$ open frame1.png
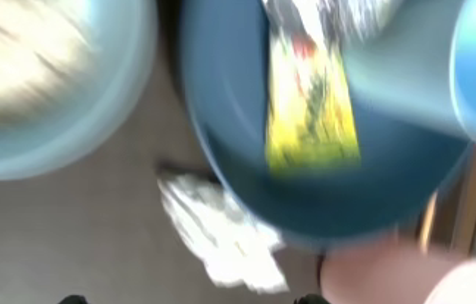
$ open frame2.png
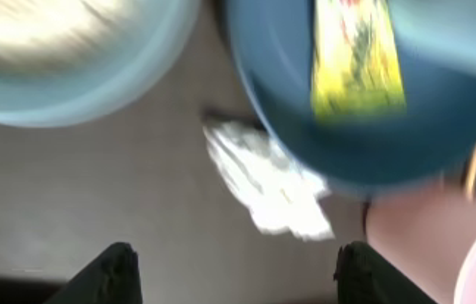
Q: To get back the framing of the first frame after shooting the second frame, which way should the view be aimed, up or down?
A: Up
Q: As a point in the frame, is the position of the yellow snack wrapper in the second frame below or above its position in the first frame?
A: Above
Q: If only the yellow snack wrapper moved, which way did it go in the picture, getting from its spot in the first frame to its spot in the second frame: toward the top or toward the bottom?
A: Toward the top
